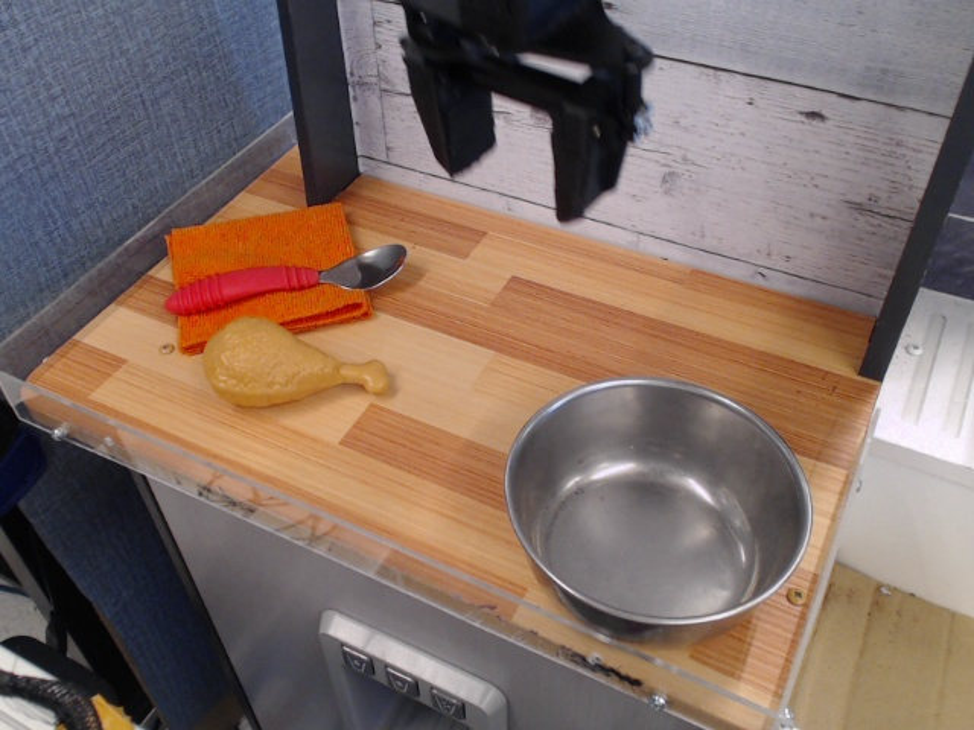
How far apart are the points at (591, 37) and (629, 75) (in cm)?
1.9
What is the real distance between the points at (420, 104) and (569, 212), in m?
0.069
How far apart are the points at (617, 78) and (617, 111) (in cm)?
1.1
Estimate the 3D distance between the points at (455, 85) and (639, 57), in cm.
8.1
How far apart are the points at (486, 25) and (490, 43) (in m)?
0.006
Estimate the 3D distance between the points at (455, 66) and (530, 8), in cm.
4.9
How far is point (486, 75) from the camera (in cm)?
31.9
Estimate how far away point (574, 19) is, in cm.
29.7
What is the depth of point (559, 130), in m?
0.299
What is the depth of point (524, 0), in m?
0.280
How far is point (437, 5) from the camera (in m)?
0.313
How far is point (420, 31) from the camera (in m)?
0.325
